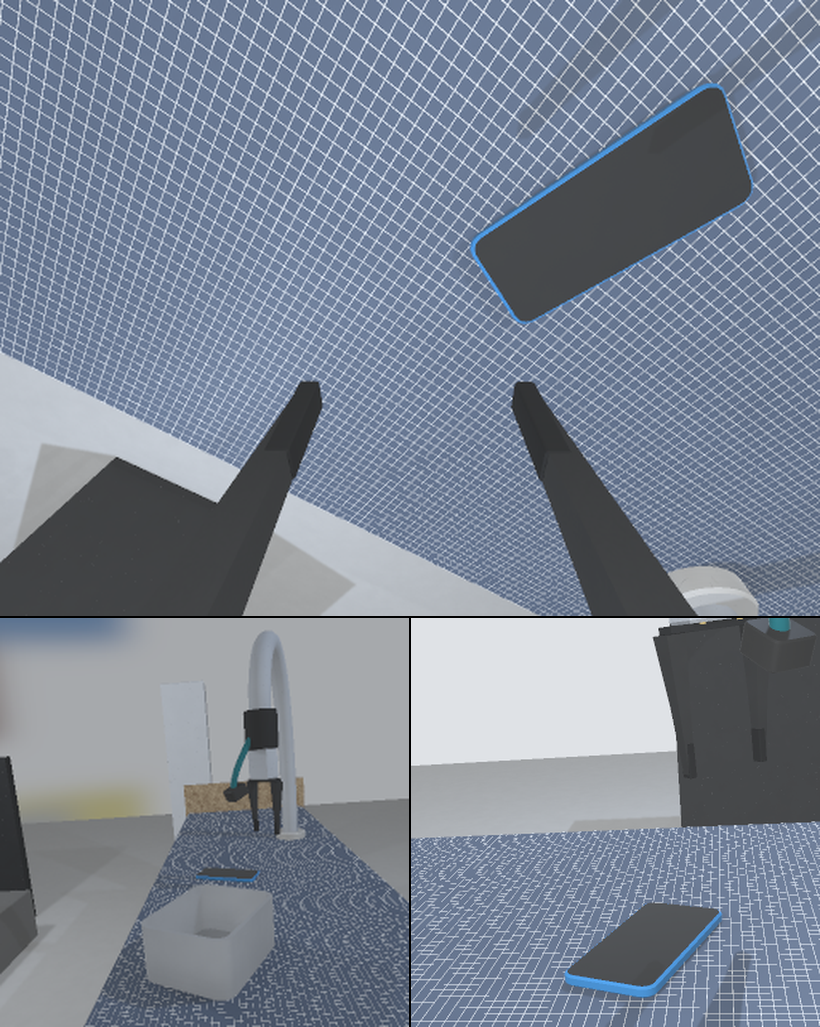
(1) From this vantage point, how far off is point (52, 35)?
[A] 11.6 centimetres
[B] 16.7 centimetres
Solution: [B] 16.7 centimetres
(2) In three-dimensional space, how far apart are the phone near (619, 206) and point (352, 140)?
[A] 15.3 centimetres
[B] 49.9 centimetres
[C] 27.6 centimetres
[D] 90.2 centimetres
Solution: [A] 15.3 centimetres
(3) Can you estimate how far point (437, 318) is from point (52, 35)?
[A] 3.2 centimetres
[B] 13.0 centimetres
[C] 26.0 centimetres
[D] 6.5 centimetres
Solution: [C] 26.0 centimetres
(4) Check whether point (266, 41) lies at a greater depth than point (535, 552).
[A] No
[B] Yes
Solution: [A] No
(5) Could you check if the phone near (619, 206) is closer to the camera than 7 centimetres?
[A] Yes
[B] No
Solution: [B] No
